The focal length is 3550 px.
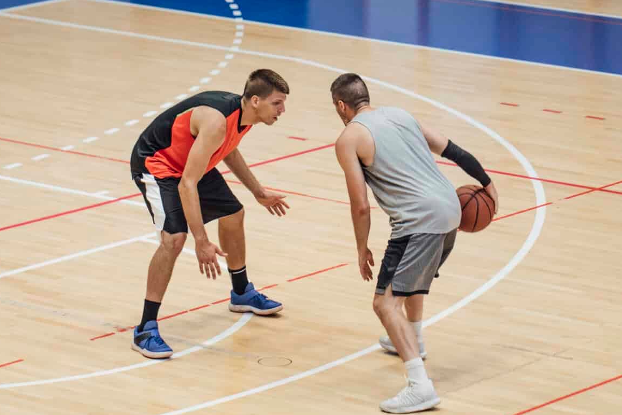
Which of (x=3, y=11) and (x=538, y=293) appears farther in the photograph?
(x=3, y=11)

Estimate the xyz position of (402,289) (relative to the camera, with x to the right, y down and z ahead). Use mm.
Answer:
(418, 371, 16129)

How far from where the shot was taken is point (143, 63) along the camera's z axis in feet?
95.3

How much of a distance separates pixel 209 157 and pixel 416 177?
1.26 m

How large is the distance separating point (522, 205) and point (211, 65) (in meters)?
7.00

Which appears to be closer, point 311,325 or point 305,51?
point 311,325

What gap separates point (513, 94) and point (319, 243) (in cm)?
655

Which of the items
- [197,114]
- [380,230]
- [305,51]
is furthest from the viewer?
[305,51]

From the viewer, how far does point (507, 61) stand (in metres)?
29.1

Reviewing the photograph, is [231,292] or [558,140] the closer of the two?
[231,292]

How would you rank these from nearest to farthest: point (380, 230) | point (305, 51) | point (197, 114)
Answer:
1. point (197, 114)
2. point (380, 230)
3. point (305, 51)

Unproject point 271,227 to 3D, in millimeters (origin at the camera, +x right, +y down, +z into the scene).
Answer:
(-242, 121, 21553)

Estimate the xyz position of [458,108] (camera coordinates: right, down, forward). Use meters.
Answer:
(1.10, -0.74, 26.37)

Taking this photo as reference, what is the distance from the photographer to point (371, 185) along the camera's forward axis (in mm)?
16075

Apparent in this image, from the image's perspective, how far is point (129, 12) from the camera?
3270 cm

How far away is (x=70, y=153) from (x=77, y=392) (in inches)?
302

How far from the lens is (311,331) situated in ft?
59.5

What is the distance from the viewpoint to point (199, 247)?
16.4 meters

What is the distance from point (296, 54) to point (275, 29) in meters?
1.71

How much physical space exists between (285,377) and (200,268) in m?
0.79

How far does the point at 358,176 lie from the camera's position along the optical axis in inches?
620

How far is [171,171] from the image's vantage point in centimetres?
1759

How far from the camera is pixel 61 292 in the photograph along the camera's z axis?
63.4ft
